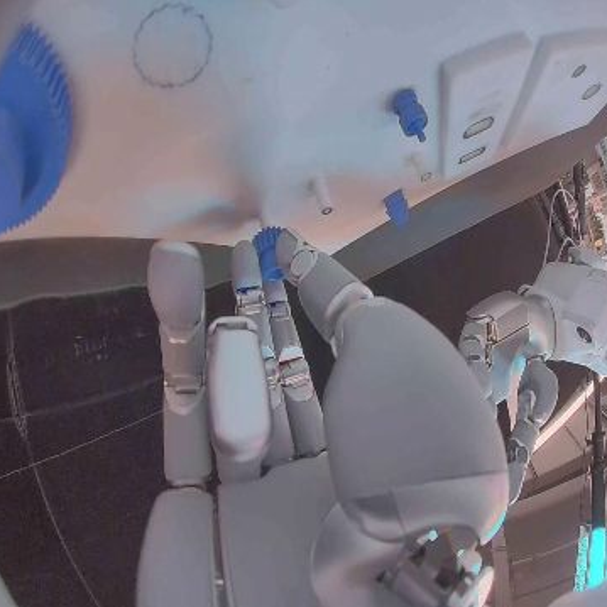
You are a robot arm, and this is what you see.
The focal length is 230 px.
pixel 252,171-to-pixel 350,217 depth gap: 10.4 cm.
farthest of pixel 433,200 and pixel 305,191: Pixel 433,200.
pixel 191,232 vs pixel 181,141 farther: Pixel 191,232.
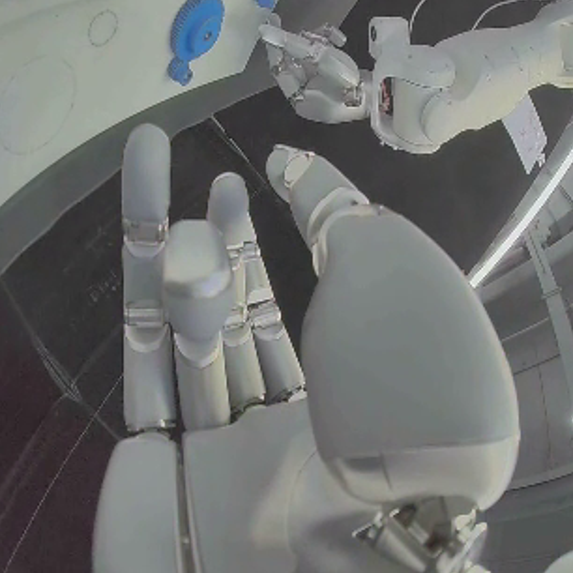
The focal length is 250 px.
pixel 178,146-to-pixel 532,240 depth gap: 97.5 cm.
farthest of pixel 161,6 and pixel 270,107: Pixel 270,107.
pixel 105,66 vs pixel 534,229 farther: Pixel 534,229.
